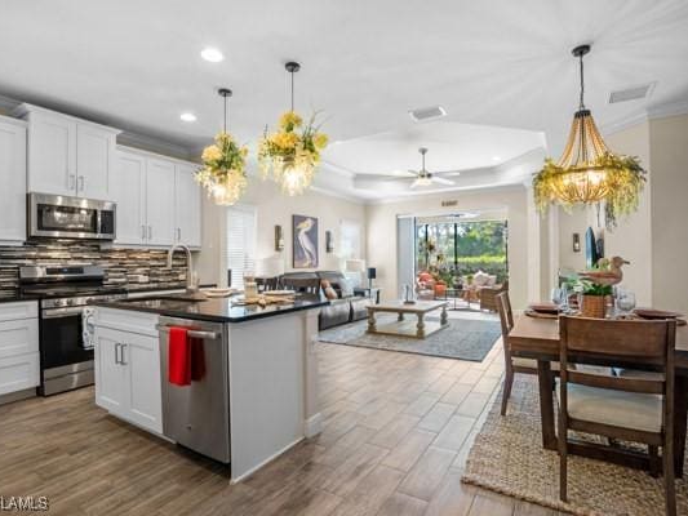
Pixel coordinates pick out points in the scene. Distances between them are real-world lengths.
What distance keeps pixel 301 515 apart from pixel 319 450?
61 centimetres

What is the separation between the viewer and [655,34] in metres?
2.63

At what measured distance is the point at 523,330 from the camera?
2.28 meters

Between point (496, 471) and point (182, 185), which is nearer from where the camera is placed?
point (496, 471)

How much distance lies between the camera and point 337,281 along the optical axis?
7.75 meters

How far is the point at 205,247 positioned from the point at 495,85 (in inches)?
169

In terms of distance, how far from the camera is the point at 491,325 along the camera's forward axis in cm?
665

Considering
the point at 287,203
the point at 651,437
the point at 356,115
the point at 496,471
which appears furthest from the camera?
the point at 287,203

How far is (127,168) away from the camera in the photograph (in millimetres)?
4568

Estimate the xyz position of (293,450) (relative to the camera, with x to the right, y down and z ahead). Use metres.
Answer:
(-0.34, 1.30, 2.46)

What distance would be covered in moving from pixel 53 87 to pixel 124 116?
79 centimetres

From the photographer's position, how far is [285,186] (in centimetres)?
303

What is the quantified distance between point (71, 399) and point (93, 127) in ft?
9.41

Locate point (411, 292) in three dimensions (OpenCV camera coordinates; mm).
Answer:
(1235, 625, 6652)

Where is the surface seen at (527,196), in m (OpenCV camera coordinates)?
(4.04, -1.35, 7.95)

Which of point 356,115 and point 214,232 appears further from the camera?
point 214,232

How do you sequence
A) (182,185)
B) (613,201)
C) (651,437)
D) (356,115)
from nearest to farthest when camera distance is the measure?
(651,437) → (613,201) → (356,115) → (182,185)

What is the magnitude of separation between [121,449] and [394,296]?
7882 mm

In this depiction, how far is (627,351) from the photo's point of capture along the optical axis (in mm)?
1671

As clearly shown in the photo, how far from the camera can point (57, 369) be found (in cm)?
361

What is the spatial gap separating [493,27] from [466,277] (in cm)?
820

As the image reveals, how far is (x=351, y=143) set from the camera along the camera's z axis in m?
6.13

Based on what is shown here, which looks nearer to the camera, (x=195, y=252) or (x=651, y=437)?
(x=651, y=437)
